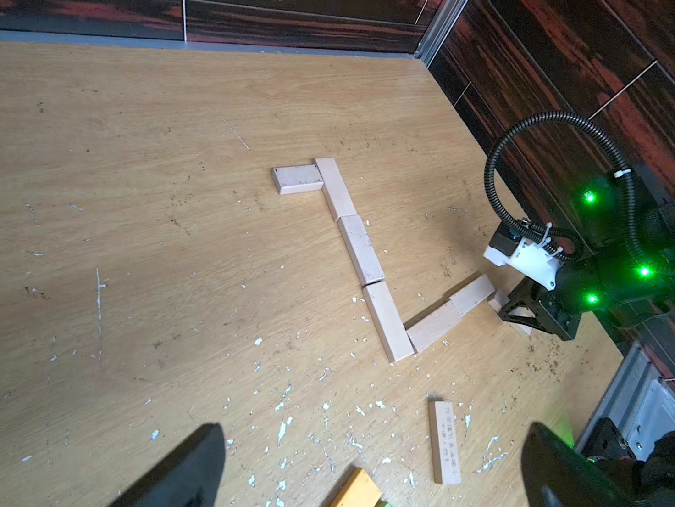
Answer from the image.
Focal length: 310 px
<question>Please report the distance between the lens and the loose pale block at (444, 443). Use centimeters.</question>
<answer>Approximately 31.8 cm</answer>
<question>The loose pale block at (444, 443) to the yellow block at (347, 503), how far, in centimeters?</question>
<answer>Approximately 12.0 cm</answer>
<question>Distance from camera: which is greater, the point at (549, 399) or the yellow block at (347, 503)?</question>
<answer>The point at (549, 399)</answer>
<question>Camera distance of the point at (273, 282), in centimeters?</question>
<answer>Approximately 34.8 cm</answer>
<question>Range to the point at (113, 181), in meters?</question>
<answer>Approximately 0.338 m</answer>
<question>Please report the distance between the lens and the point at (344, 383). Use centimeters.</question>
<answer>Approximately 32.5 cm</answer>
